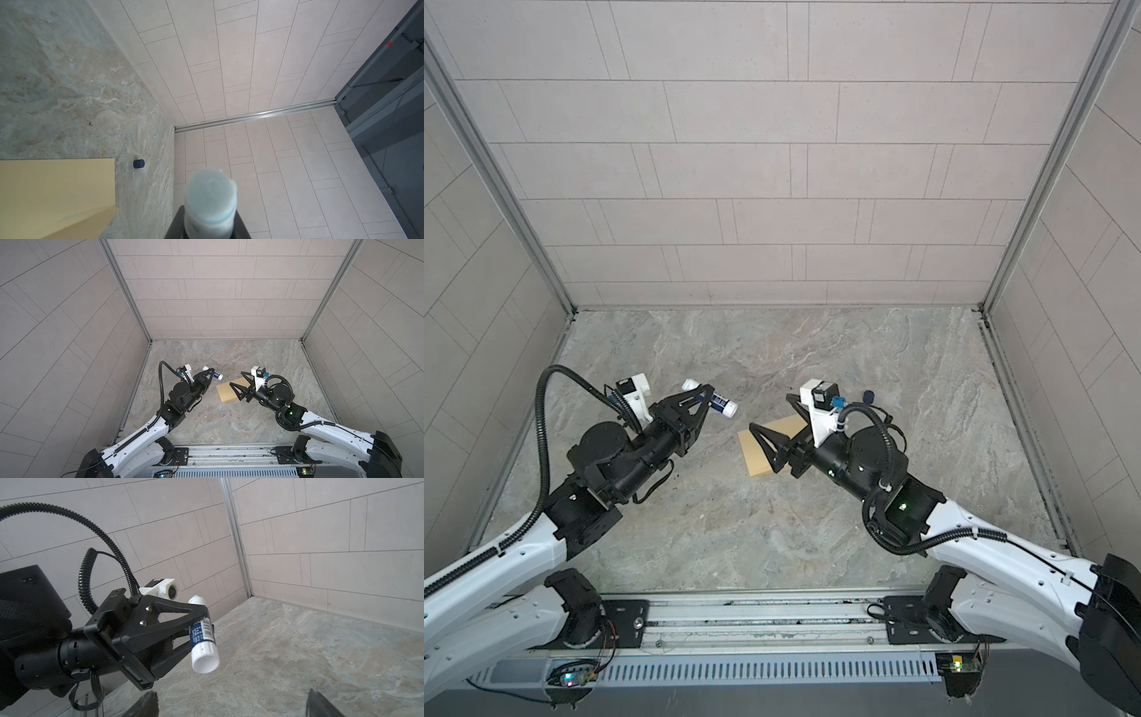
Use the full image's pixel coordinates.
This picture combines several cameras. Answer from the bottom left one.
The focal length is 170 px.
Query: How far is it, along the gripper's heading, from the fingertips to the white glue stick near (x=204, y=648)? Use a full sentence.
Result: Projected onto the approach axis, the distance from the fingertips to the white glue stick near (x=204, y=648) comes to 6.0 centimetres.
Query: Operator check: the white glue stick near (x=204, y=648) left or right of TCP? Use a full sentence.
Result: To center on the white glue stick near (x=204, y=648), the arm must translate left.
